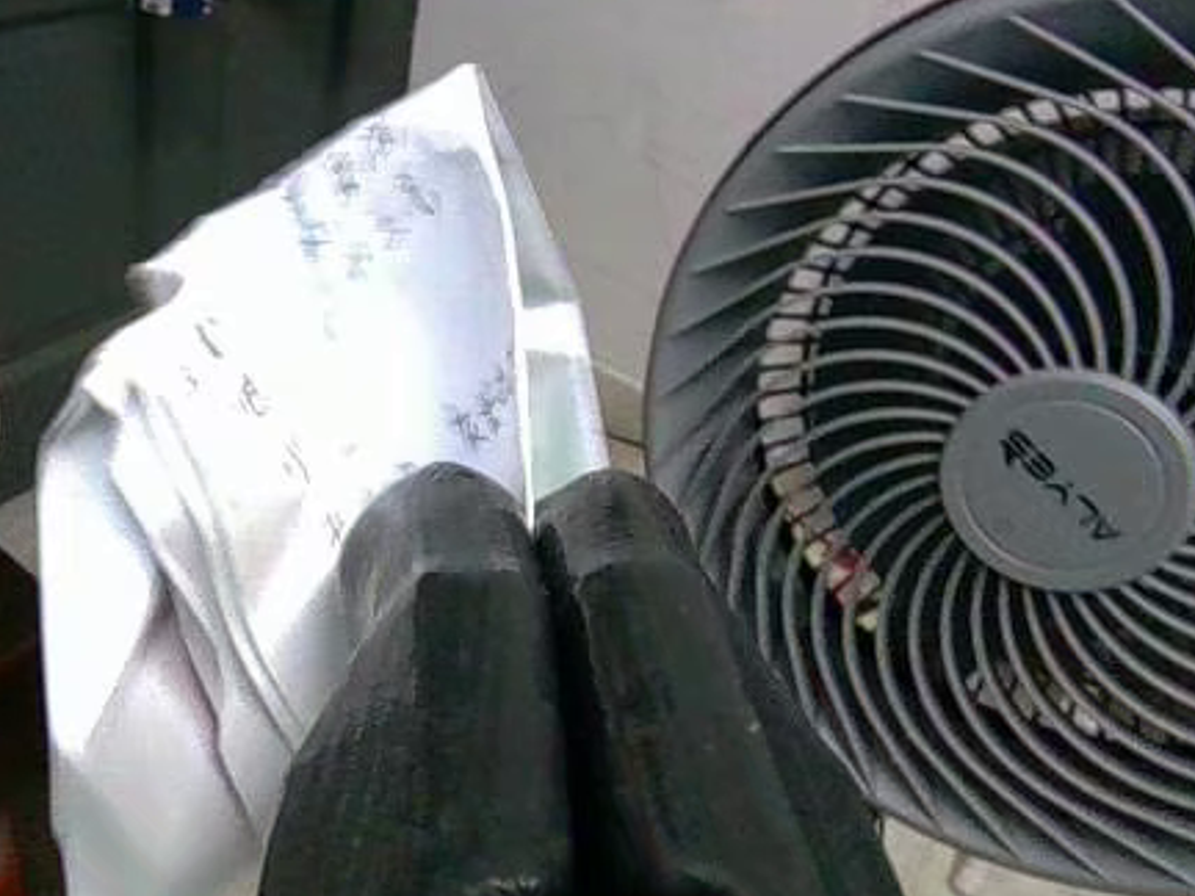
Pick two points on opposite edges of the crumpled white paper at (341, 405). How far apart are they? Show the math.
Physical size ≈ 8.3 cm
Opposite edges: (50, 773), (524, 175)
Size in the image = √((524 − 50)² + (773 − 175)²) = 763 px
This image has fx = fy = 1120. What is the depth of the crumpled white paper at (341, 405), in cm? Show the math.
Distance from the camera = focal length × physical size / size in the image = 1120 × 8.3 / 763 = 12.2 cm
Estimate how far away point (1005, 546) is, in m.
0.311
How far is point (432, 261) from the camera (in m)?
0.122
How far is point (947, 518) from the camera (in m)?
0.326
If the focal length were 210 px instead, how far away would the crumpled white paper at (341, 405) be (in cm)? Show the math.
Distance from the camera = focal length × physical size / size in the image = 210 × 8.3 / 763 = 2.3 cm
